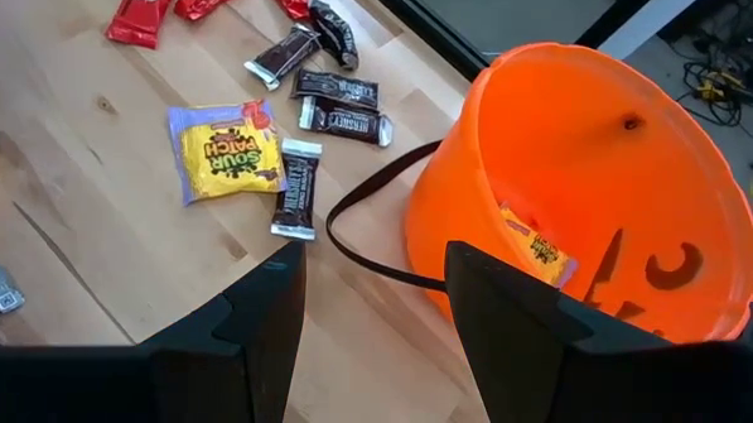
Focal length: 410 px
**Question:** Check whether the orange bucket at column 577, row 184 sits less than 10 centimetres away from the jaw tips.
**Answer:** No.

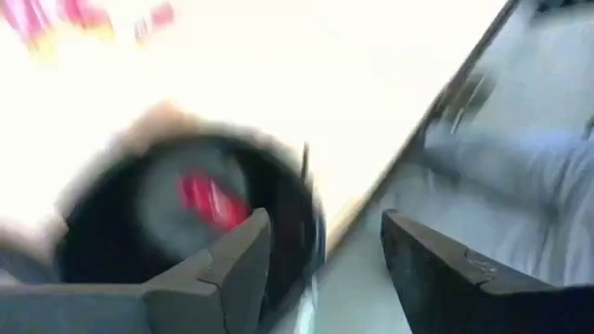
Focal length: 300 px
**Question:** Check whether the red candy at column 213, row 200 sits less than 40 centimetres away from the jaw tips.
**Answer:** Yes.

